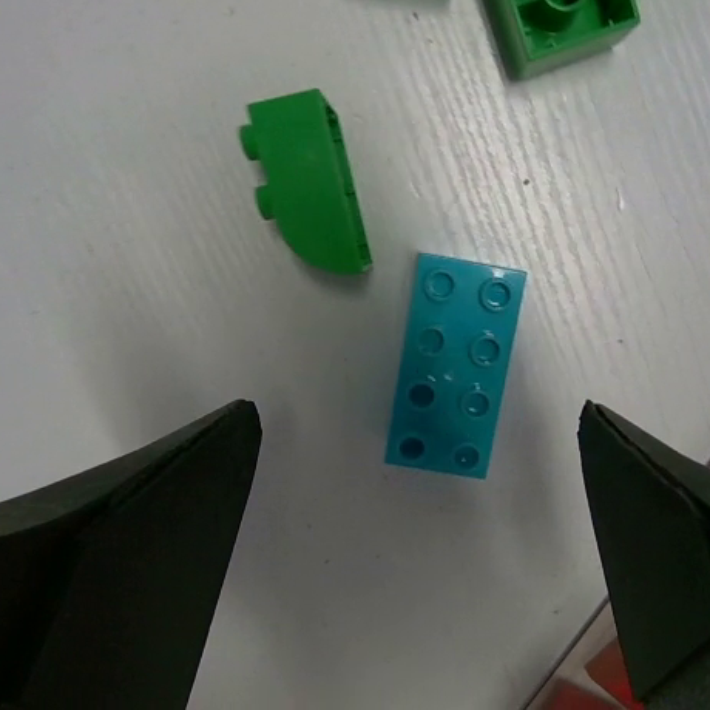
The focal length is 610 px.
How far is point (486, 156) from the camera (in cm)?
18.4
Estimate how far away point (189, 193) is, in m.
0.183
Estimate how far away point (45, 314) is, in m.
0.188
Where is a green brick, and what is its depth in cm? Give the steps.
Pixel: (294, 135)
Endpoints: (282, 98), (323, 268)
Span in pixels = √((323 − 282)² + (268 − 98)²) = 175 px
True span ≈ 4.3 cm
Distance = focal length × true span ÷ span in pixels = 610 × 4.3 ÷ 175 = 15.0 cm
